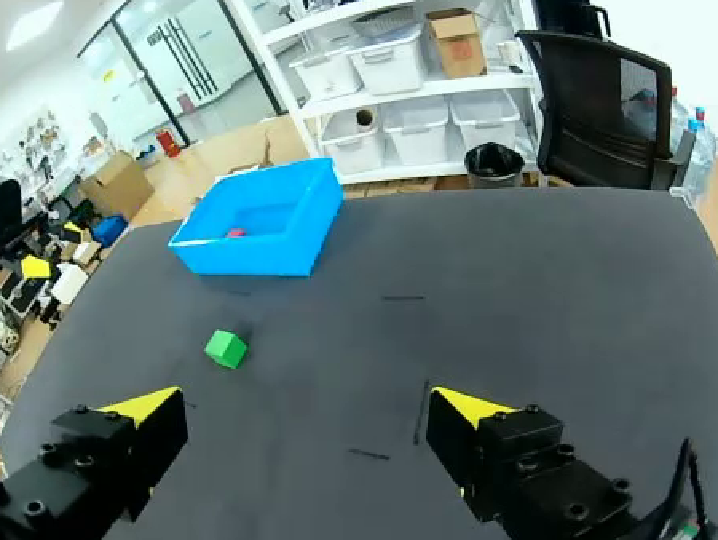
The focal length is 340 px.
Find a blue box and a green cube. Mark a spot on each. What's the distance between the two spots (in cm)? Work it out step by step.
Blue box: pixel (246, 258), depth ≈ 42.6 cm
Green cube: pixel (227, 347), depth ≈ 34.8 cm
Gap in the image plane ≈ 10.0 cm
Depth gap = 42.6 - 34.8 = 7.8 cm
Distance = √(gap in the image plane² + depth gap²) = √(10.0² + 7.8²) = 12.7 cm
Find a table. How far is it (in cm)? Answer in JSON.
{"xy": [549, 317], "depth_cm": 25.7}
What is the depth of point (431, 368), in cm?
27.8
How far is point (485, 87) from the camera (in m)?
1.069
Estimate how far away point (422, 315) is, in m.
0.318
